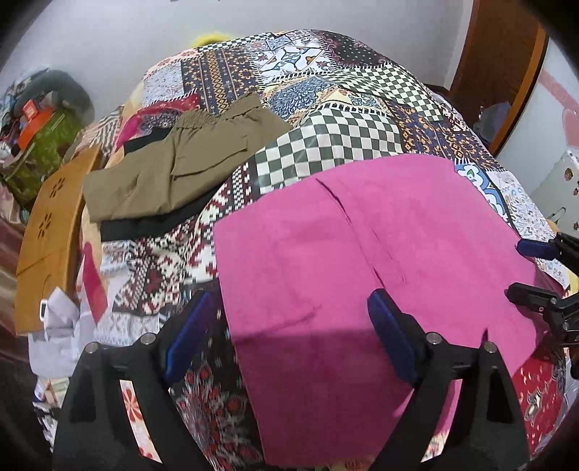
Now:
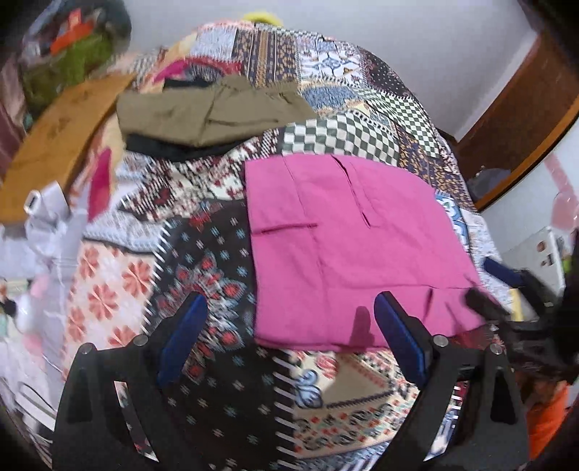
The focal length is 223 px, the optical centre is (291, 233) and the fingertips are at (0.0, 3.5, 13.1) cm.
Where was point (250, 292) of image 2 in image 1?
[252, 406]
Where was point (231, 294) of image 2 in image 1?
[235, 410]
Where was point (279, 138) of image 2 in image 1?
[252, 173]
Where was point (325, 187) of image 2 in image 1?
[314, 239]
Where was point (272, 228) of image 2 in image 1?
[255, 335]
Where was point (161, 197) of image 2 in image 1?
[152, 282]
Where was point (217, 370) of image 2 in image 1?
out of view
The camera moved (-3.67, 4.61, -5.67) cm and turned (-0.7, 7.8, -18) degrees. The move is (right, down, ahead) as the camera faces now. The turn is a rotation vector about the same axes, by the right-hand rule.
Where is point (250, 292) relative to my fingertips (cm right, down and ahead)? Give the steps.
Same point in image 1: (252, 406)
Lens distortion: too large to triangulate
Depth by eye ≈ 15.3 cm
Right of the camera ≈ -2.9 cm
Down from the camera ≈ 4.2 cm
Offset = (right, down, depth) - fingertips = (-2.9, 4.2, 15.3) - (0.0, 3.5, 13.1) = (-2.9, 0.7, 2.2) cm
Between the fingers? no
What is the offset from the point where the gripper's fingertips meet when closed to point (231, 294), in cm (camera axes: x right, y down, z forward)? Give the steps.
Same point in image 1: (235, 410)
Lens distortion: too large to triangulate
Depth by eye ≈ 15.2 cm
Right of the camera ≈ -4.3 cm
Down from the camera ≈ 4.4 cm
Offset = (right, down, depth) - fingertips = (-4.3, 4.4, 15.2) - (0.0, 3.5, 13.1) = (-4.3, 0.9, 2.1) cm
Between the fingers? no
